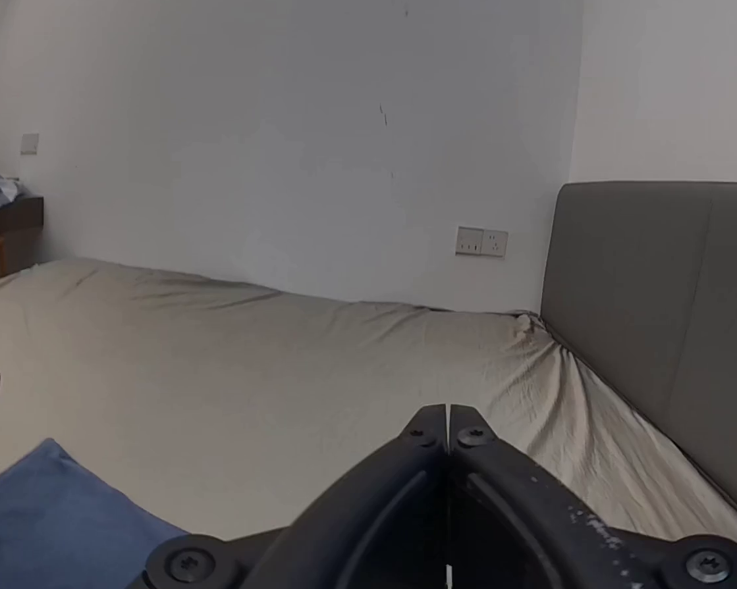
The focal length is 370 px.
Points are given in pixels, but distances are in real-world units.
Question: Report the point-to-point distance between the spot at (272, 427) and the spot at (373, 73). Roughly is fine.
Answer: 1.10 metres

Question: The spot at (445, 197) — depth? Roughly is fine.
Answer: 1.20 metres

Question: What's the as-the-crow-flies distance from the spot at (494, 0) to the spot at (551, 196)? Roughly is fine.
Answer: 0.77 metres

